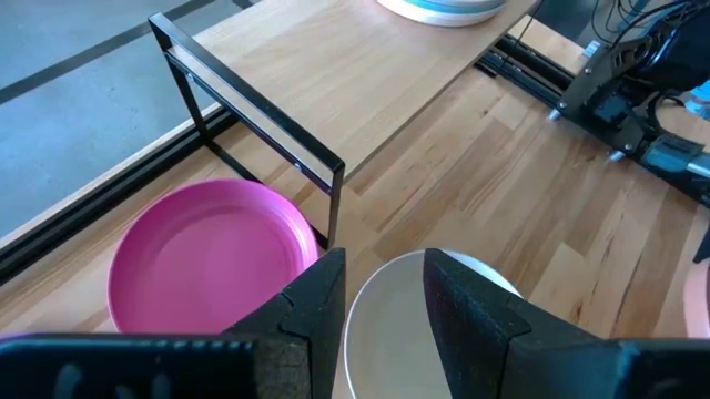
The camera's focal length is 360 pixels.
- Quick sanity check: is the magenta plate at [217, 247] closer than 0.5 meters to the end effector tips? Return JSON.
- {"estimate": true}
